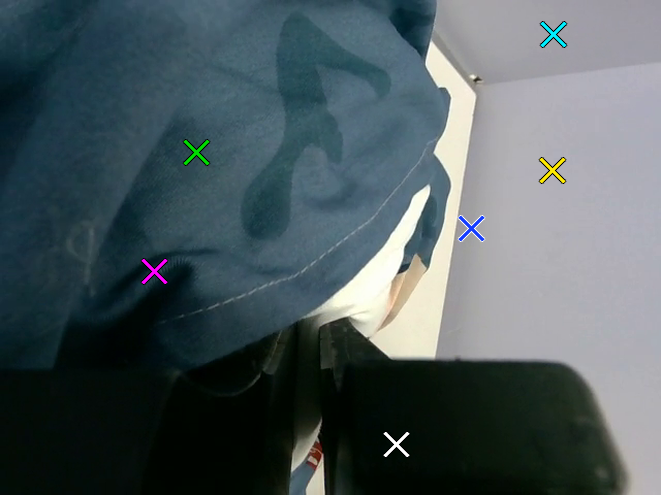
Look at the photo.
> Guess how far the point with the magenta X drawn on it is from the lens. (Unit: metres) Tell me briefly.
0.094 m or so.
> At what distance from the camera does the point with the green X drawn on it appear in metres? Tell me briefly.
0.104 m or so.
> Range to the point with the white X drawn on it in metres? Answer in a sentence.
I'd estimate 0.031 m.
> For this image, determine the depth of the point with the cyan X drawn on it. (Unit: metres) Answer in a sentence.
That's 0.553 m.
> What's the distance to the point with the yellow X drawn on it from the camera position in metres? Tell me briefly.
Around 0.662 m.
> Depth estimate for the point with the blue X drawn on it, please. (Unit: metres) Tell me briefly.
About 0.739 m.
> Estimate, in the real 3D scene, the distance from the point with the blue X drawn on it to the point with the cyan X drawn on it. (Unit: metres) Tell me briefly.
Looks like 0.321 m.
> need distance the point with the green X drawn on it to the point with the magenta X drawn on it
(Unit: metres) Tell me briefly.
About 0.033 m.
